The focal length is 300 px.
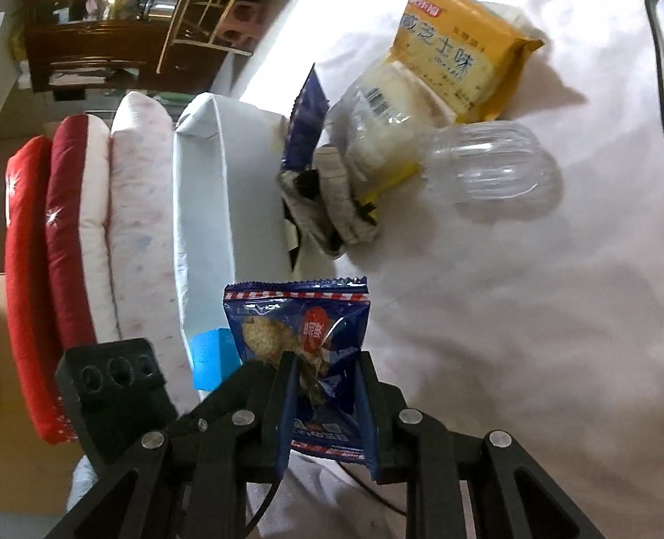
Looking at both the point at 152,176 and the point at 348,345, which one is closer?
the point at 348,345

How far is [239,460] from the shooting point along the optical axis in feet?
0.209

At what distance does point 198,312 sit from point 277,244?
5.63 inches

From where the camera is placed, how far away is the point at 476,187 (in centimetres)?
14.3

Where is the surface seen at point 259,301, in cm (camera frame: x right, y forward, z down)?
(-2.9, 11.8, 1.3)

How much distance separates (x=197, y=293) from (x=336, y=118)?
24.6cm

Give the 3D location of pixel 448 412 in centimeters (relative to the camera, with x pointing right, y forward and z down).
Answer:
(7.1, 15.7, 8.5)

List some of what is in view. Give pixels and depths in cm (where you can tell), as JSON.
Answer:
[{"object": "clear plastic bottle", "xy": [495, 165]}, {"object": "blue snack packet", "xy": [300, 326], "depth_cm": 11.1}, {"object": "white bed sheet", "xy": [524, 335], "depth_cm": 12.3}]

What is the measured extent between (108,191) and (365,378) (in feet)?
1.451

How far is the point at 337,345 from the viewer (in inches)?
4.24

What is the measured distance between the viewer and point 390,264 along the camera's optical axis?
197 millimetres

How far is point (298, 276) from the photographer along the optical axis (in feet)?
0.962

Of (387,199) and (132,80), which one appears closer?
(387,199)

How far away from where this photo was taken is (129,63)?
4.974 feet

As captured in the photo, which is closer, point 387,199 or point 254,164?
point 387,199

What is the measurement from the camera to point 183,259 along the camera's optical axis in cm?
32.2

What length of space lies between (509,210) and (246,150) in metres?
0.212

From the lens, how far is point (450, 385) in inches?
6.22
